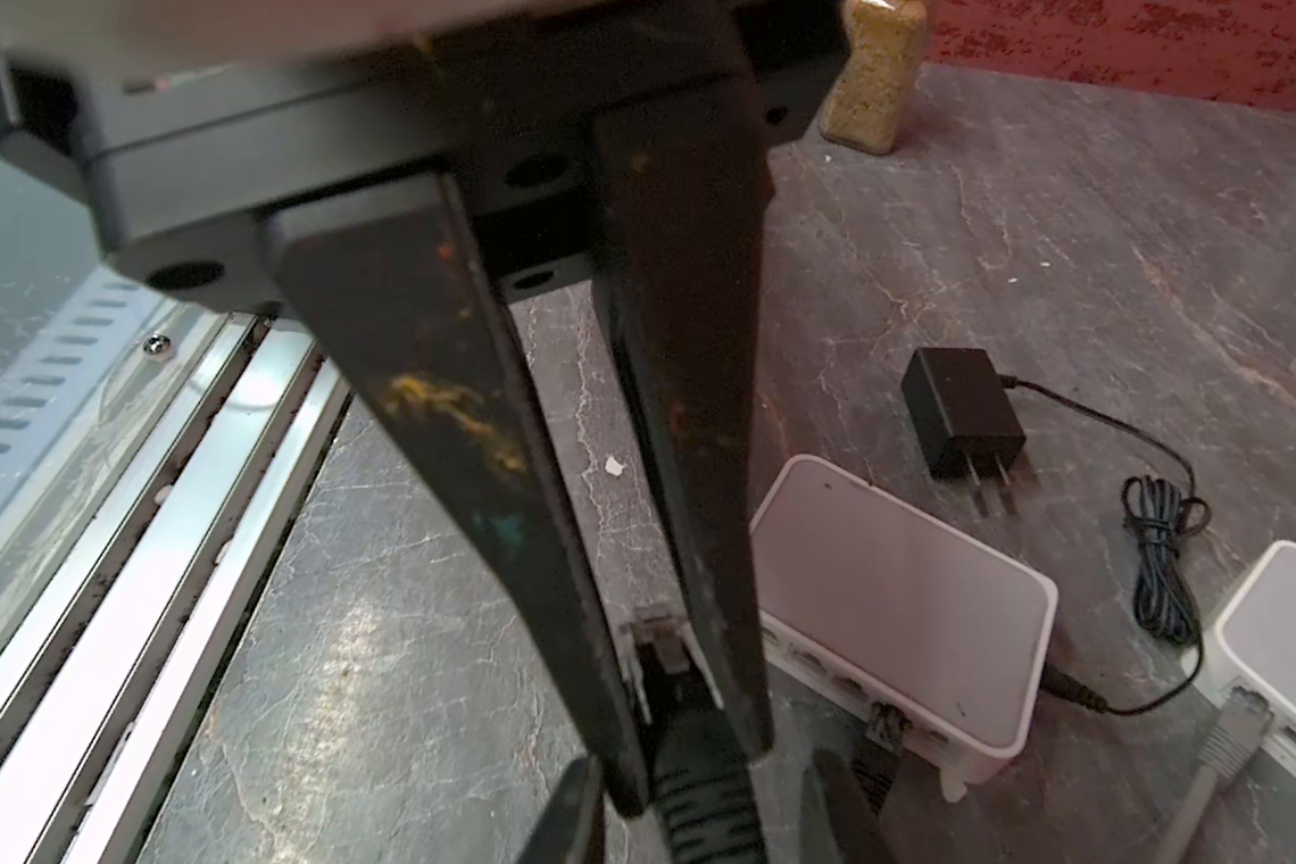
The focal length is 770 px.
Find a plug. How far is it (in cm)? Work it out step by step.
Location: (965, 422)
Edges: (944, 348), (981, 470)
Apparent span = √((981 − 944)² + (470 − 348)²) = 127 px
Real span ≈ 5.2 cm
Depth = focal length × real span ÷ apparent span = 770 × 5.2 ÷ 127 = 31.5 cm
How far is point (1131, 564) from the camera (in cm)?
30.7
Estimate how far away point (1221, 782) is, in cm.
24.0
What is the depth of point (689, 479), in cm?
9.5
